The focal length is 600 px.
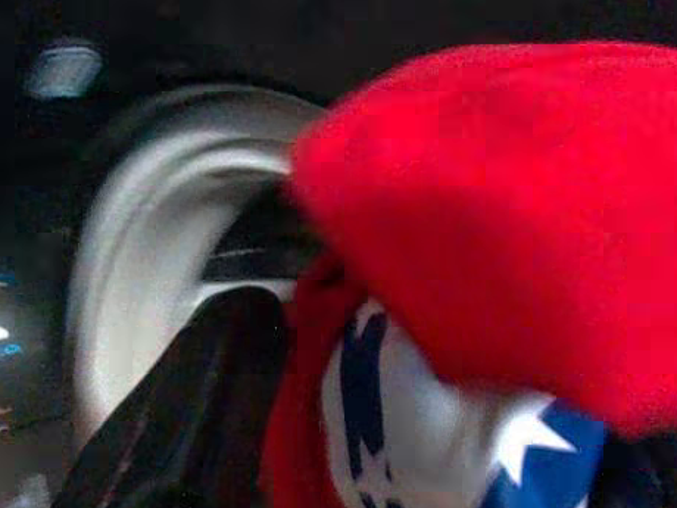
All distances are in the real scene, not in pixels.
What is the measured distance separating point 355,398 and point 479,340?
0.030 metres

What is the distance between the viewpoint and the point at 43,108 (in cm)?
33.3

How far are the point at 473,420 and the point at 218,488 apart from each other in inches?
1.18

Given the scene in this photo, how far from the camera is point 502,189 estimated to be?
0.061 metres

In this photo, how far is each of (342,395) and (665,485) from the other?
0.046 meters

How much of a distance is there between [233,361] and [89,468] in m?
0.021

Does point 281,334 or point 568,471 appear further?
point 281,334

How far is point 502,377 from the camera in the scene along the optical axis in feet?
0.210

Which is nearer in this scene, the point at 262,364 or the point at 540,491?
the point at 540,491

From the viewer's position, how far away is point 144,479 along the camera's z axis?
0.062 meters

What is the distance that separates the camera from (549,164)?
6.2cm

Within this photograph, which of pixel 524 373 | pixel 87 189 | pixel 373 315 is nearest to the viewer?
pixel 524 373

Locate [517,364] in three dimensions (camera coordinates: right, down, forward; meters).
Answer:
(0.018, 0.011, 0.061)

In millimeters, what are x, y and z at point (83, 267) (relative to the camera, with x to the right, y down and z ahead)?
(-180, 9, 427)

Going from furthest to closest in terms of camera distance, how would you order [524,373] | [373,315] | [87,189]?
1. [87,189]
2. [373,315]
3. [524,373]

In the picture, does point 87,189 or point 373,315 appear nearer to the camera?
point 373,315

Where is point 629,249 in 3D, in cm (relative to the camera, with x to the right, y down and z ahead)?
(2.8, 0.0, 5.6)

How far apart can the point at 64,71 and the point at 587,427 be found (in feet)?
1.042

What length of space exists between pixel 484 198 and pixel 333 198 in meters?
0.022

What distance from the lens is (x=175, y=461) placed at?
0.210 feet

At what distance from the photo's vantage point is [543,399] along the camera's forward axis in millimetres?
65

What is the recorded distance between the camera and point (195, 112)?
381mm

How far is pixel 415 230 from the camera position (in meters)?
0.068
